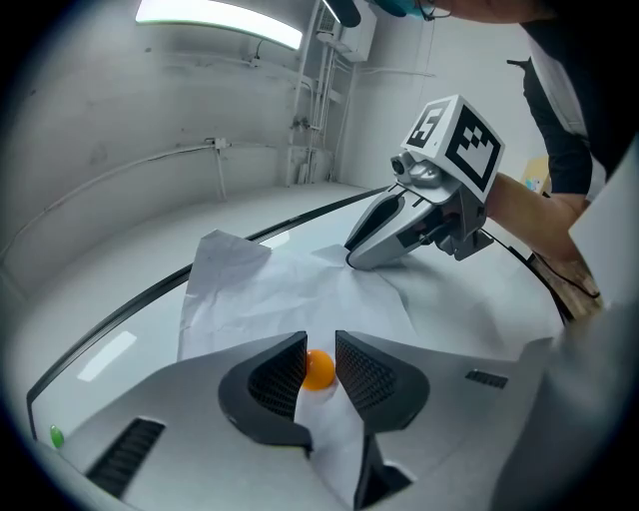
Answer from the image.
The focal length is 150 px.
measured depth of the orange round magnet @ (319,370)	0.10m
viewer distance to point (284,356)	0.07m
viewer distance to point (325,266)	0.17m
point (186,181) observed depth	0.94m
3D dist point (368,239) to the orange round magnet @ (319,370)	0.13m
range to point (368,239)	0.15m
